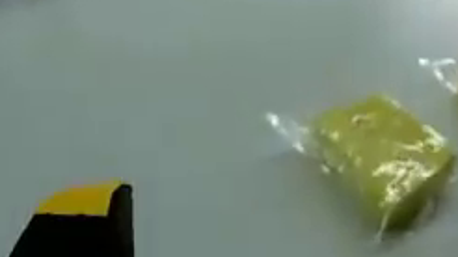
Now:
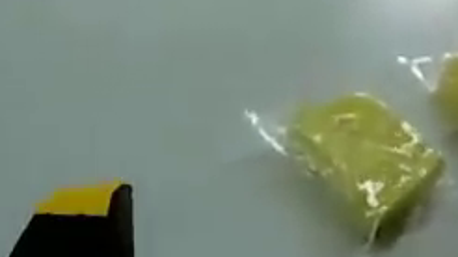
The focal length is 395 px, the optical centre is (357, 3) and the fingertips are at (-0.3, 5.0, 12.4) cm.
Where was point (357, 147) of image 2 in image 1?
[372, 145]
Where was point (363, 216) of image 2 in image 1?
[375, 211]
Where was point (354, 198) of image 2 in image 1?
[366, 193]
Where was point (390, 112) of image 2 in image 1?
[403, 111]
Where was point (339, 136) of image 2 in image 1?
[356, 135]
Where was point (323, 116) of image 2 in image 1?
[341, 117]
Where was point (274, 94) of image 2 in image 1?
[296, 98]
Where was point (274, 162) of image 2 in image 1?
[293, 161]
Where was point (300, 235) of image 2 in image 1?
[315, 229]
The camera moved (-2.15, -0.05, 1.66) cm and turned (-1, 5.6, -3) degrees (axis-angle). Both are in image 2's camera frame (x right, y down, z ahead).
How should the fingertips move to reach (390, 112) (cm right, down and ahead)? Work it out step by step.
In image 1: (403, 111)
Lens distortion: small
Corrected for the turn = (403, 111) rotated by (1, -5.6, 3) degrees = (359, 104)
Parallax in x = 359 - 390 = -31 px
Pixels from centre = 359 - 357 = 2 px
Depth = (focal length * move right - pixels from centre * move ahead) / parallax = (395 * (-2.15) - 2 * 1.66) / (-31) = (-849.25 - 3.32) / (-31) = -852.57 / (-31) = 27.5 cm
Right of the camera ≈ 2.3 cm
Down from the camera ≈ 7.8 cm
From the fingertips = (right, down, depth) - fingertips = (2.3, 7.8, 27.5) - (-0.3, 5.0, 12.4) = (2.6, 2.8, 15.1) cm
If I closed now, would that point be between the fingertips? no
